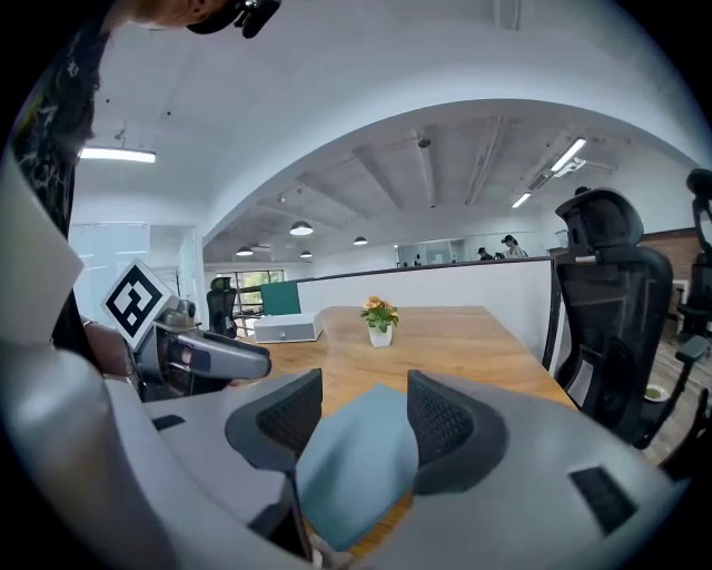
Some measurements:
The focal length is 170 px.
Compared with the spot at (293, 188), is the spot at (350, 131) closer to the camera? Yes or no?

yes

What distance is the spot at (500, 305) from the camera at? Use meters.

0.774 m

is the spot at (431, 328) behind the spot at (233, 306) depth-wise
Yes or no?

no

Out of the spot at (322, 136) and the spot at (289, 334), which one is the farther away?

the spot at (322, 136)

How much is the distance from the spot at (322, 136) to the spot at (431, 328)? Use meters.

1.771 m

